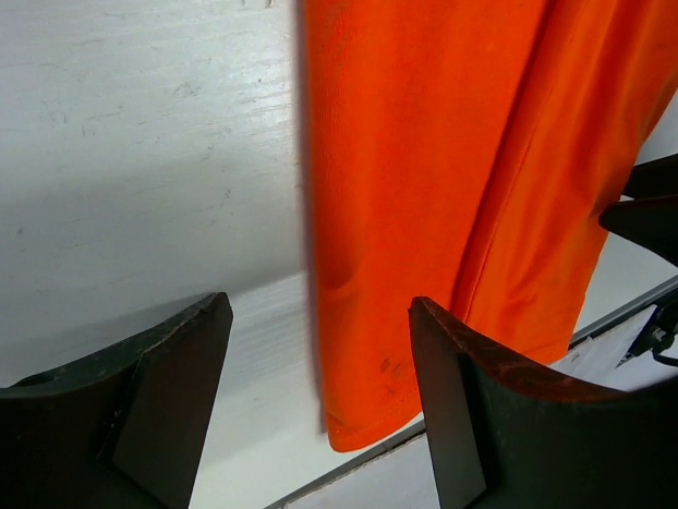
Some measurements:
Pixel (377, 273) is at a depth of 18 centimeters.
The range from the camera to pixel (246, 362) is 17 centimeters.
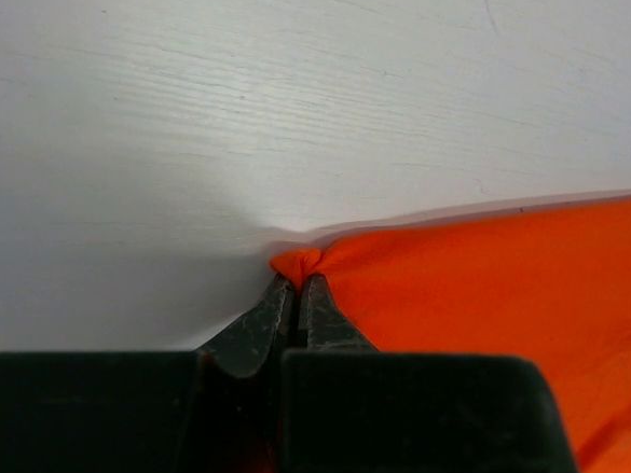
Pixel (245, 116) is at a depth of 13 centimeters.
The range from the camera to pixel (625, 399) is 30 centimeters.
